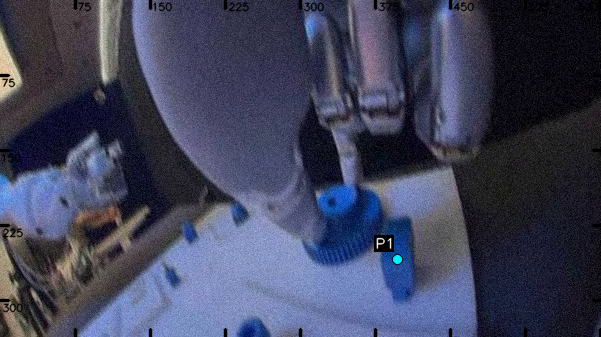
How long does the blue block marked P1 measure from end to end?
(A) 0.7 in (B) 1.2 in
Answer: (B) 1.2 in
